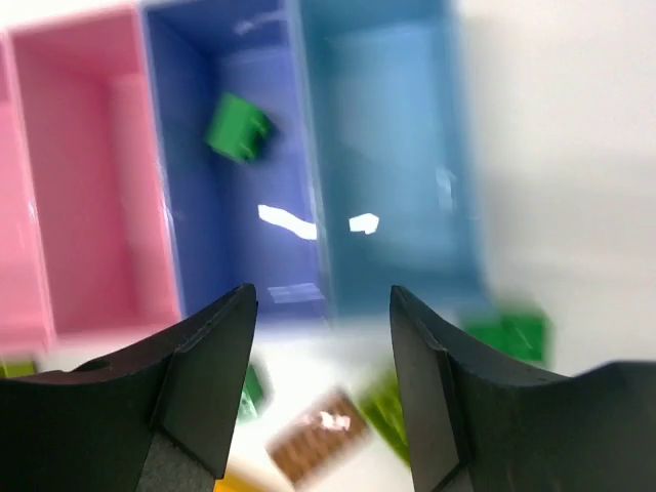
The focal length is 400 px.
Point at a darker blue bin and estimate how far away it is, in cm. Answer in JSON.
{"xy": [242, 220], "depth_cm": 25.7}
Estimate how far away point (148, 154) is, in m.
0.265
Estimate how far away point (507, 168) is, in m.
0.240
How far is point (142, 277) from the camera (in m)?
0.269
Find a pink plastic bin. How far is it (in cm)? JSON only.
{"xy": [80, 67], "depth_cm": 23.7}
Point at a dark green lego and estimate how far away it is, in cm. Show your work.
Pixel: (240, 128)
Edge pixels: (227, 156), (251, 103)
Size in pixels = sqrt((251 - 227)^2 + (156 - 103)^2) = 58 px
Real size ≈ 3.2 cm
Depth = focal length * real size / size in pixels = 400 * 3.2 / 58 = 22.1 cm
